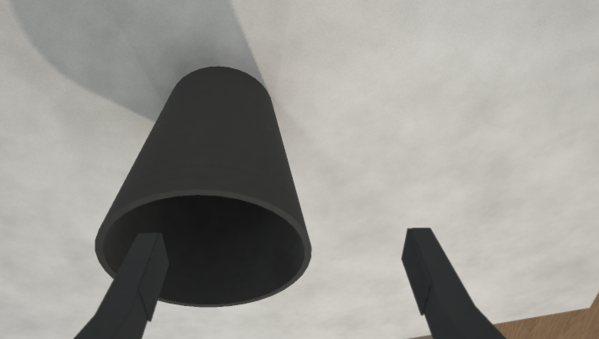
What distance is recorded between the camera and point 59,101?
0.231 meters

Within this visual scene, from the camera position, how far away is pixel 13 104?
9.04 inches

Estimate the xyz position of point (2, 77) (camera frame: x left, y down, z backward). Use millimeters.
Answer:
(165, -51, -216)

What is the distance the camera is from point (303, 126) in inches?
10.19

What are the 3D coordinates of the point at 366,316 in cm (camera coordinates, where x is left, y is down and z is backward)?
(-7.9, 17.3, -47.4)

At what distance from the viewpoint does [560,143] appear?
0.290 m

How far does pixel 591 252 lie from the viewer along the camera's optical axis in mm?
405

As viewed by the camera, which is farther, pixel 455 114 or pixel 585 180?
pixel 585 180

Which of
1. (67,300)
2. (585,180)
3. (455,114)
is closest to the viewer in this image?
(455,114)

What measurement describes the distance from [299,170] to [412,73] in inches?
4.03

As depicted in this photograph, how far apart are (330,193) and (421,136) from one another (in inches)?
3.18

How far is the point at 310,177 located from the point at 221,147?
13.9 cm

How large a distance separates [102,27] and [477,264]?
385mm

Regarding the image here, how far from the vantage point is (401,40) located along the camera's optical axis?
0.221 m

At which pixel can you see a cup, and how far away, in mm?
(213, 233), 225 mm

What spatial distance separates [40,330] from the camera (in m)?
0.438

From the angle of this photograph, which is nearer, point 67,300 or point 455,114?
point 455,114

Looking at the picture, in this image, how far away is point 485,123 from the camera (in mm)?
270
